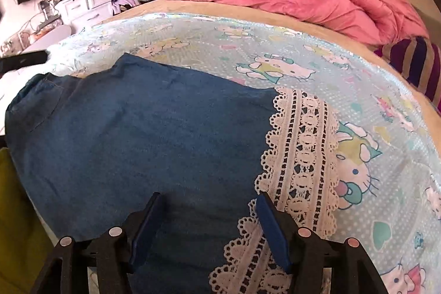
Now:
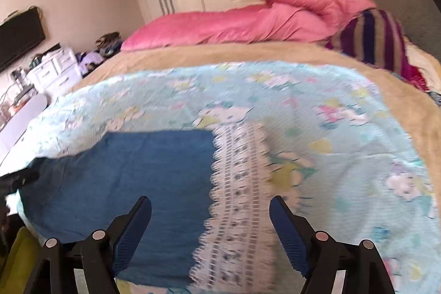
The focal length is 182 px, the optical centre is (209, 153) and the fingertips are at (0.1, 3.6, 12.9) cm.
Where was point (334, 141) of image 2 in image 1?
[391, 134]
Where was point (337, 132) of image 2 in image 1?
[392, 127]
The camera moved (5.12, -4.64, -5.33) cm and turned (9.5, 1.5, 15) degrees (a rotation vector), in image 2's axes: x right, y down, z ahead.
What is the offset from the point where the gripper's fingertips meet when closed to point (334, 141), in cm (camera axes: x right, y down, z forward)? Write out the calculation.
Match in image 1: (391, 134)
Lens distortion: too large to triangulate
Depth ≈ 21.8 cm
Right of the camera ≈ 18.2 cm
Down from the camera ≈ -1.8 cm
From the fingertips = (right, down, depth) - fingertips = (18.2, -1.8, 21.8) - (0.1, 3.6, 12.9) = (18.1, -5.4, 8.9) cm
Between the fingers? no
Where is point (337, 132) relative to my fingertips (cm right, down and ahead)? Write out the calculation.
Match in image 1: (392, 127)
Lens distortion: too large to triangulate
Depth ≈ 22.7 cm
Right of the camera ≈ 19.6 cm
Down from the camera ≈ -3.3 cm
From the fingertips = (right, down, depth) - fingertips = (19.6, -3.3, 22.7) - (0.1, 3.6, 12.9) = (19.5, -6.9, 9.8) cm
Between the fingers? no
